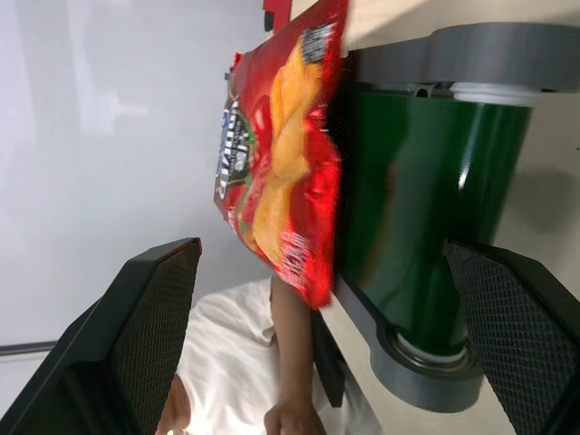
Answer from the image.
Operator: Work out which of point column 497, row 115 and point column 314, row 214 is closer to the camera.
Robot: Point column 497, row 115
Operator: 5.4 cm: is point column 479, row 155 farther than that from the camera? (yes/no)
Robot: Yes
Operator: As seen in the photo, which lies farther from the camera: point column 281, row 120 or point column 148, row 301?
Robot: Point column 281, row 120
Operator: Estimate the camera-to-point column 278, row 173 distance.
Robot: Roughly 15.1 cm
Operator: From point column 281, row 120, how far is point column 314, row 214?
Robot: Roughly 5.0 cm
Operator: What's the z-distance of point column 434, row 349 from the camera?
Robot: Roughly 11.1 cm
